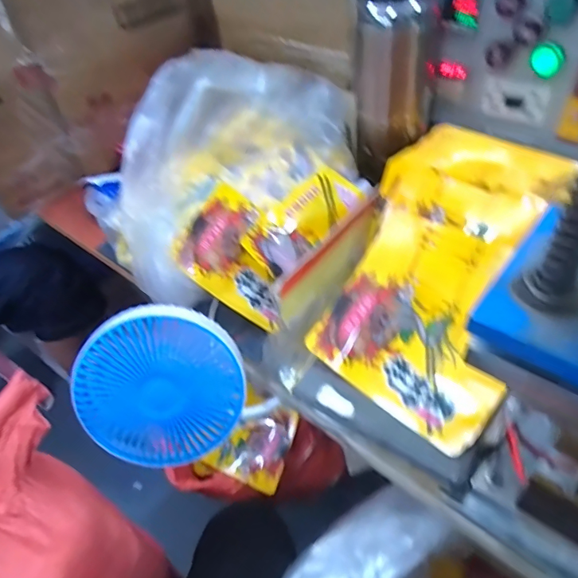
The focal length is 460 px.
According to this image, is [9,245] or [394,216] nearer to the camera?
[394,216]

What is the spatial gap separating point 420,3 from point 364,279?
0.997ft

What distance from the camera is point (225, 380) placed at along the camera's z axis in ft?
1.495

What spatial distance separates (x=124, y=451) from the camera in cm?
46.7

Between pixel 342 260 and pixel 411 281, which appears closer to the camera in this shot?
pixel 411 281

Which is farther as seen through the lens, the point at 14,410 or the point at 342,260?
the point at 342,260

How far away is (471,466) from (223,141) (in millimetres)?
482

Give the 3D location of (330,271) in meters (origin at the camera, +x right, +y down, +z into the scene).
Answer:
(0.050, -0.022, 0.557)

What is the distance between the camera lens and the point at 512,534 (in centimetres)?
38.0

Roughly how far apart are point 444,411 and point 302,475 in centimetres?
39.1

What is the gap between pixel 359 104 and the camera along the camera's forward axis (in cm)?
58.5

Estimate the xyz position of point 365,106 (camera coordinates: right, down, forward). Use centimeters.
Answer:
(9.7, -23.2, 58.1)

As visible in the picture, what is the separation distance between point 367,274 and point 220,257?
0.589 ft

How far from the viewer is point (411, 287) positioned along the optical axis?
1.505 feet

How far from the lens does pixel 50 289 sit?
101.6 cm

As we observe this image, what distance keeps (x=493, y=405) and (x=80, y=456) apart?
98.6cm

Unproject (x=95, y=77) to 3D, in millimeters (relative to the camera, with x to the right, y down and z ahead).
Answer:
(-330, -360, 779)

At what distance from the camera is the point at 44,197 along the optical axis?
32.10 inches

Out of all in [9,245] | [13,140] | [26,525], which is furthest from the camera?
[9,245]

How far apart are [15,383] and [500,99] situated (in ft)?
1.935

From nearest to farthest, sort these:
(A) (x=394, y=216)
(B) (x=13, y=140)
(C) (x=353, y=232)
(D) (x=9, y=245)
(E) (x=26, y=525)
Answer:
(E) (x=26, y=525) < (A) (x=394, y=216) < (C) (x=353, y=232) < (B) (x=13, y=140) < (D) (x=9, y=245)

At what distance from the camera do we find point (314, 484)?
0.735 metres

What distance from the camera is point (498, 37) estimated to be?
19.37 inches
